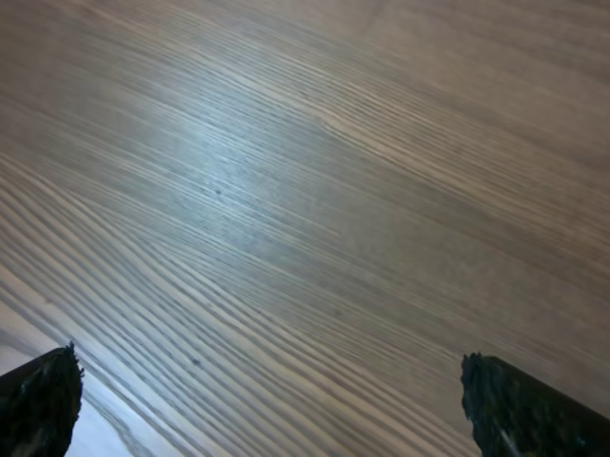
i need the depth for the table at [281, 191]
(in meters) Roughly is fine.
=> About 0.27 meters.
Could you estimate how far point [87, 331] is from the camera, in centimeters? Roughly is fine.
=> About 27 centimeters.
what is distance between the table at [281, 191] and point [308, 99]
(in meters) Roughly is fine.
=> About 0.06 meters.
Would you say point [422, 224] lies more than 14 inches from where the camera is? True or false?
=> False.
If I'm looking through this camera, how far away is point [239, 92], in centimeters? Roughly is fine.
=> About 28 centimeters.
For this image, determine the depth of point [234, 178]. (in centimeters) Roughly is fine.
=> About 27 centimeters.
